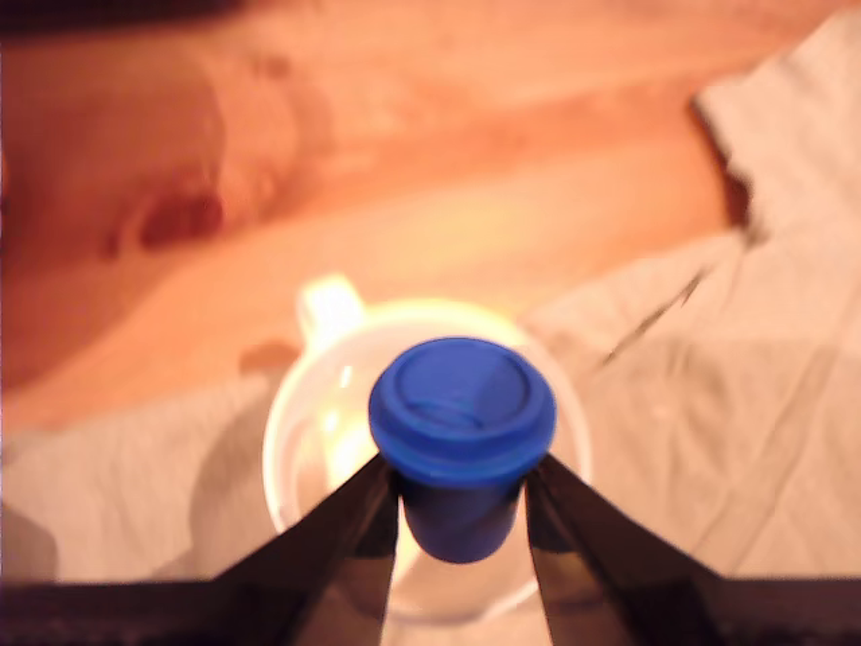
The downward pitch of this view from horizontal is 62 deg.
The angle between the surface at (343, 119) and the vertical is 90 deg.
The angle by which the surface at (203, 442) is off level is 27 deg.
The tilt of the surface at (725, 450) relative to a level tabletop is 1 deg.
